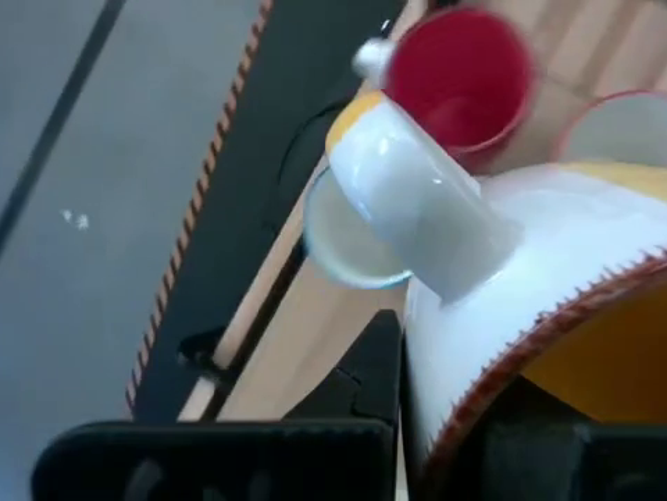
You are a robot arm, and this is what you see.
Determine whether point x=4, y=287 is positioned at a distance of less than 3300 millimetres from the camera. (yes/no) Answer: Yes
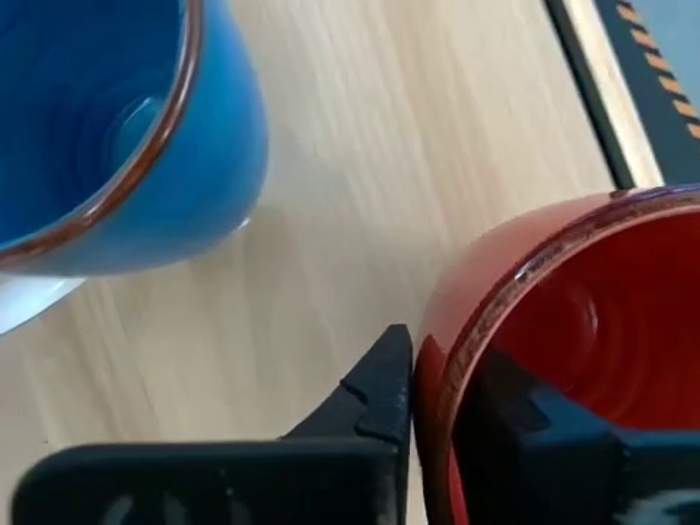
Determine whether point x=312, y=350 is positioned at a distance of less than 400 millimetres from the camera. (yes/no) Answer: Yes
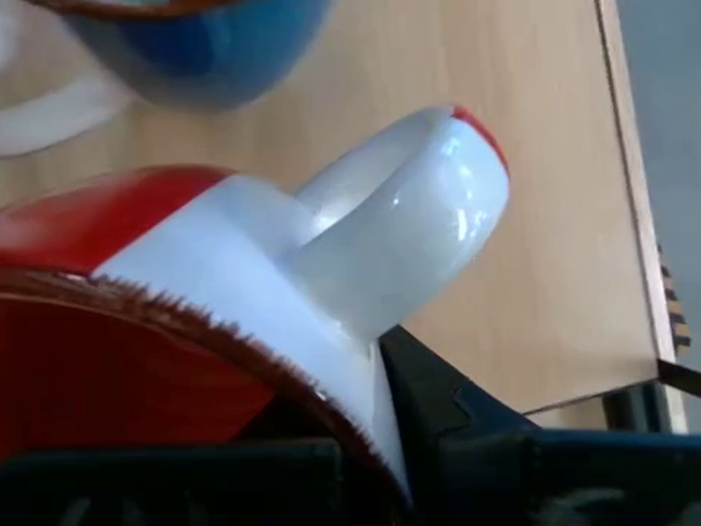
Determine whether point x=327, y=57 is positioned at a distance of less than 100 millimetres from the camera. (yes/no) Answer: No
